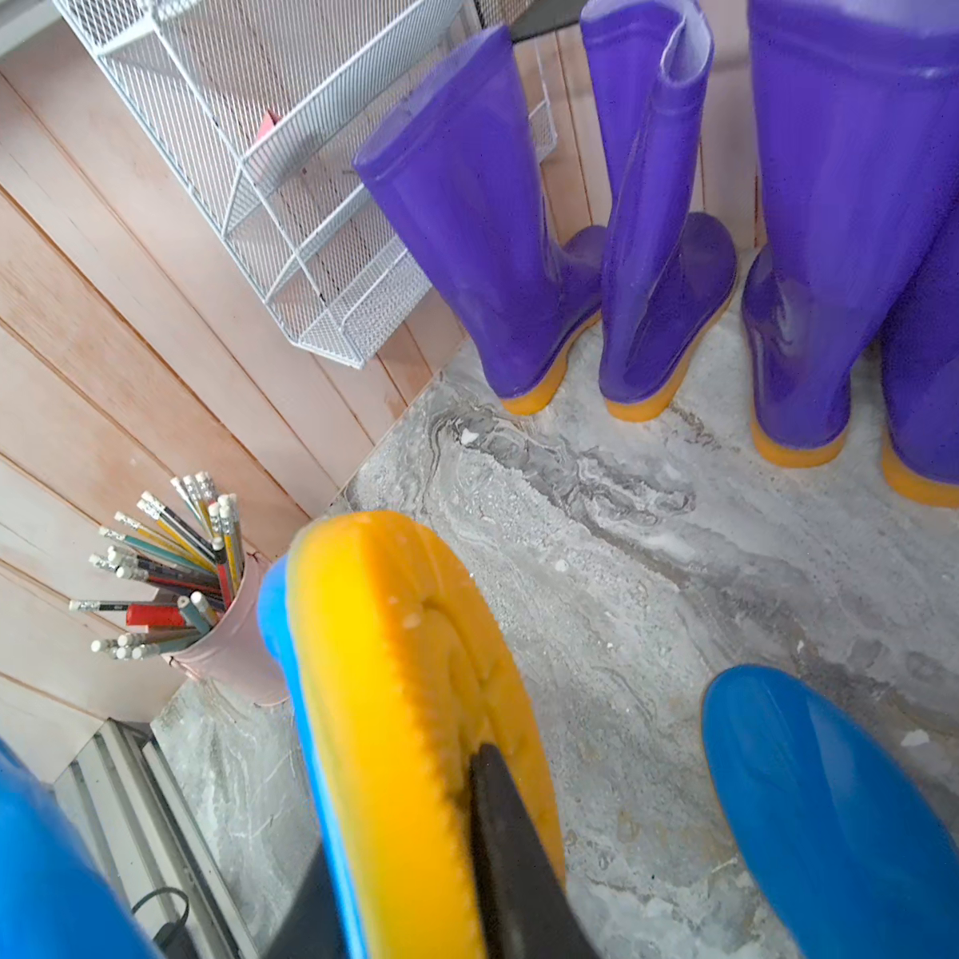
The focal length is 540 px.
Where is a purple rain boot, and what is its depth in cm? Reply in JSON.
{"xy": [443, 165], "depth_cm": 37.4}
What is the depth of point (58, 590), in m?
0.462
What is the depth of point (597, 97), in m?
0.357
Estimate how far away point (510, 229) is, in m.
0.412
